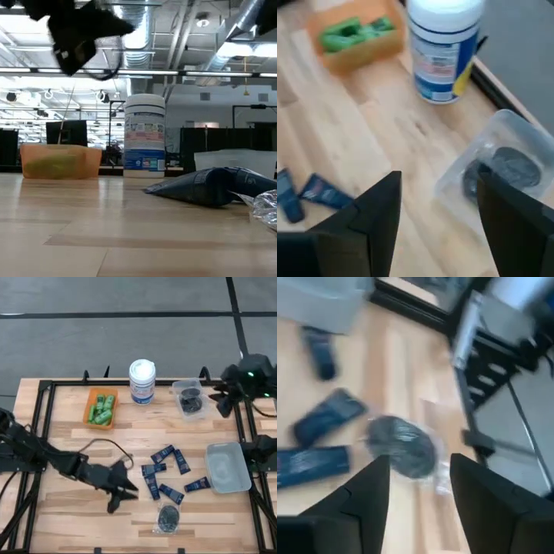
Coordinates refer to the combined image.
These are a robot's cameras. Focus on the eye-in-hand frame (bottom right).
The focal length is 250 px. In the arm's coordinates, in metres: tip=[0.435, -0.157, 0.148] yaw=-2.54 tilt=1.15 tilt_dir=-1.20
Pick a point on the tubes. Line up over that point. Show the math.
Tubes: pixel (288, 469)
Going straight down, the gripper lands at: (333, 550)
Error right in the picture ≈ -0.055 m
Error up in the picture ≈ 0.054 m
Picture right, in the arm's axes = (cos(yaw), sin(yaw)) = (cos(-2.54), sin(-2.54)) = (-0.824, -0.566)
Picture up, in the arm's axes = (-sin(yaw), cos(yaw)) = (0.566, -0.824)
Move = error right · picture right + error up · picture up = -0.055 · (-0.824, -0.566) + 0.054 · (0.566, -0.824) = (0.076, -0.013) m
Target = tip + move = (0.435, -0.157) + (0.076, -0.013) = (0.511, -0.170) m
Length of the move = √(0.076² + (-0.013)²) = 0.077 m
Lined up before moving (within 0.02 m)? 0.077 ≥ 0.02, so no
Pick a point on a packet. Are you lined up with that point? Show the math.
Packet: pixel (400, 444)
Going straight down, the gripper lands at: (333, 550)
Error right in the picture ≈ 0.057 m
Error up in the picture ≈ 0.122 m
Picture right, in the arm's axes = (cos(yaw), sin(yaw)) = (cos(-2.54), sin(-2.54)) = (-0.824, -0.566)
Picture up, in the arm's axes = (-sin(yaw), cos(yaw)) = (0.566, -0.824)
Move = error right · picture right + error up · picture up = 0.057 · (-0.824, -0.566) + 0.122 · (0.566, -0.824) = (0.022, -0.133) m
Target = tip + move = (0.435, -0.157) + (0.022, -0.133) = (0.457, -0.290) m
Length of the move = √(0.022² + (-0.133)²) = 0.135 m
Lined up (within 0.02 m)? 0.135 ≥ 0.02, so no
